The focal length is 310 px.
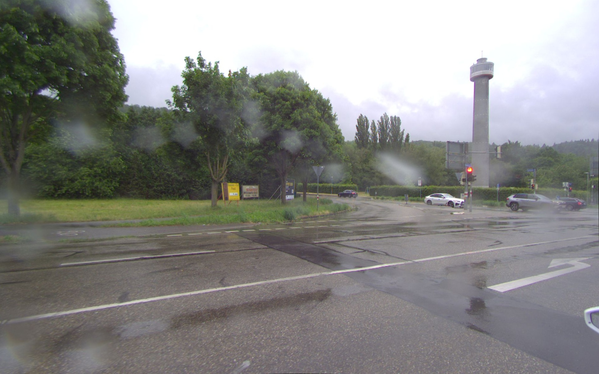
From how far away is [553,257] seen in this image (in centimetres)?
696

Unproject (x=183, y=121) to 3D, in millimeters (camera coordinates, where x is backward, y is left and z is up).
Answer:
(-17138, 6614, 3655)

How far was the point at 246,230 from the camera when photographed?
1493cm

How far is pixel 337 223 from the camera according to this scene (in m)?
22.1

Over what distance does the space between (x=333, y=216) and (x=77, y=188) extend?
33.3 metres

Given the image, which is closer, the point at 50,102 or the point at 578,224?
the point at 50,102

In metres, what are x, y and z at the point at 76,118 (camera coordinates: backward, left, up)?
(-14.89, 10.90, 3.31)

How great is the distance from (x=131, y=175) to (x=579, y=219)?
43.4 m

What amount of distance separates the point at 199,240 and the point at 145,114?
117 feet

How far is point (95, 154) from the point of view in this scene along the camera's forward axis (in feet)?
119

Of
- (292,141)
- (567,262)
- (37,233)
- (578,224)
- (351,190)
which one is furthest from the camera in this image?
(351,190)

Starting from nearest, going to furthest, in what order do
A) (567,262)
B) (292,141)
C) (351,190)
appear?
(567,262) < (292,141) < (351,190)

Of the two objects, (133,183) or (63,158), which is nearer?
(63,158)

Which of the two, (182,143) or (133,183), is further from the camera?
(133,183)

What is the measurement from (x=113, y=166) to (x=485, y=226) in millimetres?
41576

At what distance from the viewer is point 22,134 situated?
12.9 meters

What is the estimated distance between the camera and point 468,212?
2190 cm

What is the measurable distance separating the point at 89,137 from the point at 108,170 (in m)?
4.26

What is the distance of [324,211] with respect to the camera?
1997 cm

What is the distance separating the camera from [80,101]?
1319 centimetres

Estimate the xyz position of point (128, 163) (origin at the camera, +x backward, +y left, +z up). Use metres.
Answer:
(-39.04, 21.98, 3.10)

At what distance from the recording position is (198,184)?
42.6 metres

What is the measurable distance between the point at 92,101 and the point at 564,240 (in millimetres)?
18483
